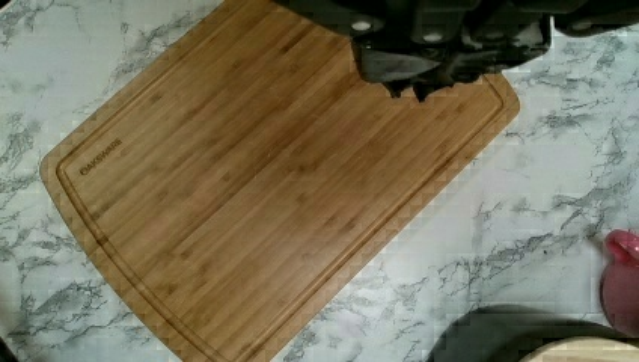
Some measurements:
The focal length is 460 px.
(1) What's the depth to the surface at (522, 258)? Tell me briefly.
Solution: The camera is separated from the surface at (522, 258) by 455 millimetres.
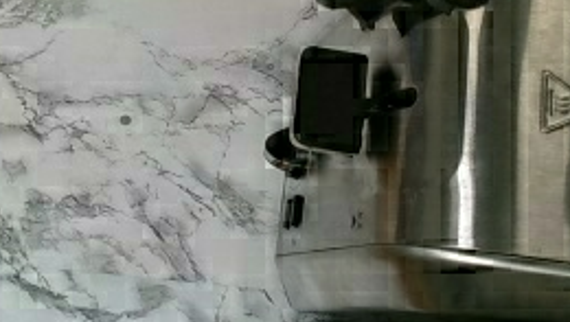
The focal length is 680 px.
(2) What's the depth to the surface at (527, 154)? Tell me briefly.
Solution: The camera is separated from the surface at (527, 154) by 232 millimetres.
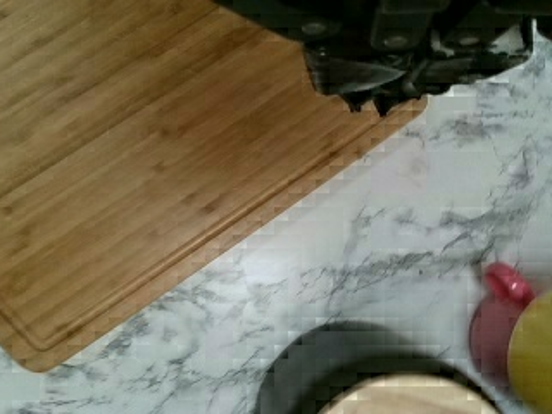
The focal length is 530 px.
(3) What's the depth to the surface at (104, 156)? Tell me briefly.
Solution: The camera is separated from the surface at (104, 156) by 433 millimetres.
